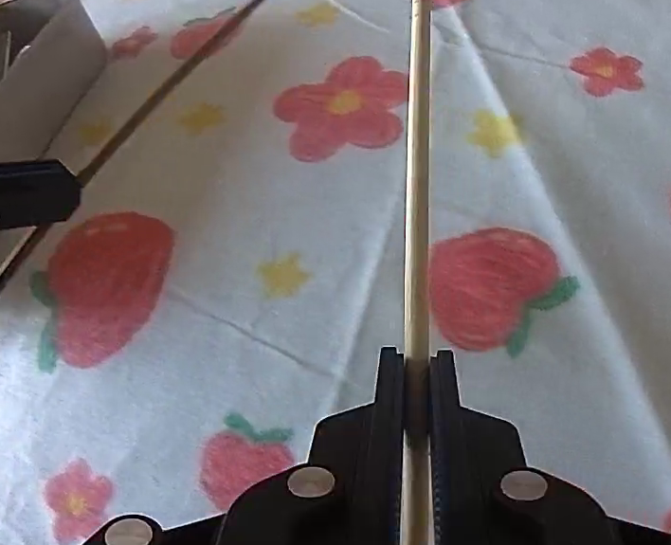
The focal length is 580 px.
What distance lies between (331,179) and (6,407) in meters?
0.177

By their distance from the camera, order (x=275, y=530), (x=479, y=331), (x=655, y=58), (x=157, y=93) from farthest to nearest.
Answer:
(x=157, y=93) > (x=655, y=58) > (x=479, y=331) > (x=275, y=530)

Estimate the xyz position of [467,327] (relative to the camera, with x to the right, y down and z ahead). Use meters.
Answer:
(0.044, 0.019, 0.191)

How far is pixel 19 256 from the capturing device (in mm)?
272

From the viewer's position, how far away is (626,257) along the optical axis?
18.7 centimetres

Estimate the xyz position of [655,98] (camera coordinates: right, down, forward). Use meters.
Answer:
(0.139, -0.075, 0.219)

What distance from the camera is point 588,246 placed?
194 mm

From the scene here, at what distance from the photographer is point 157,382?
212 millimetres

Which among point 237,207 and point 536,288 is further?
point 237,207

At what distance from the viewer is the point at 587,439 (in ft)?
0.528

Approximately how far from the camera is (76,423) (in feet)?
0.695

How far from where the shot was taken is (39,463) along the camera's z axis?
0.677 ft

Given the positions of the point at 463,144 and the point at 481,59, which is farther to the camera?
the point at 481,59

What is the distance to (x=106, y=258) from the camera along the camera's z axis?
0.828 ft

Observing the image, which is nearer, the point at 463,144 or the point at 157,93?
the point at 463,144

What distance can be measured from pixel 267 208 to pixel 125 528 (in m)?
0.180

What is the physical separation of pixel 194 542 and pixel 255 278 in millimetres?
151

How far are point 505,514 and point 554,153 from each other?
0.177 metres

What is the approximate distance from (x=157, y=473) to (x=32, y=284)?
123mm

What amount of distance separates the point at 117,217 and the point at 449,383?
0.677 ft

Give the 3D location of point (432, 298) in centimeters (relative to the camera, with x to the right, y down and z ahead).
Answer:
(3.3, 0.9, 20.0)

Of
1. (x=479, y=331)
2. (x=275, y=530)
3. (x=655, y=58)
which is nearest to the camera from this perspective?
(x=275, y=530)

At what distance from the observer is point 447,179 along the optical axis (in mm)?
225
